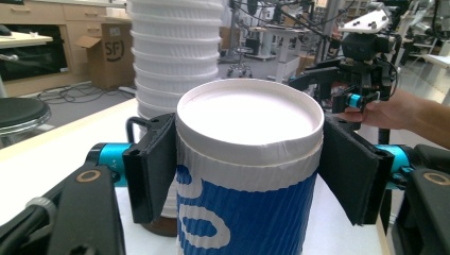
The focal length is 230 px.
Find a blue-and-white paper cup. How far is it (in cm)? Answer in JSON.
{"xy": [251, 121], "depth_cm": 8.9}
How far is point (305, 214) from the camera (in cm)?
9.1
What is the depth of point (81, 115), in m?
1.851
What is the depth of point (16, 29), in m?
1.942
